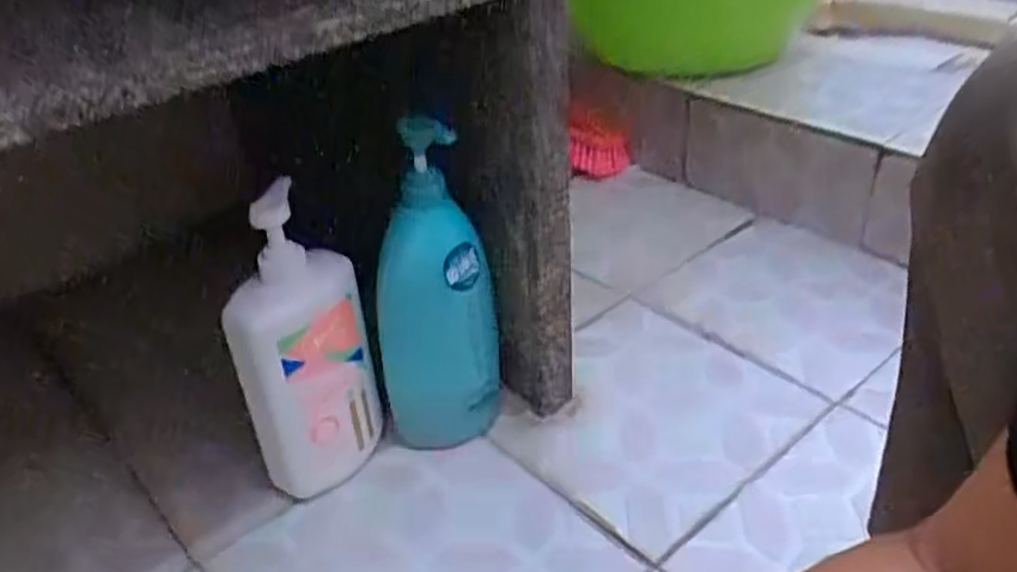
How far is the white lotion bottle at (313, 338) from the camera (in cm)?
66.1
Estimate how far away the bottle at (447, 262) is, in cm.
68.5
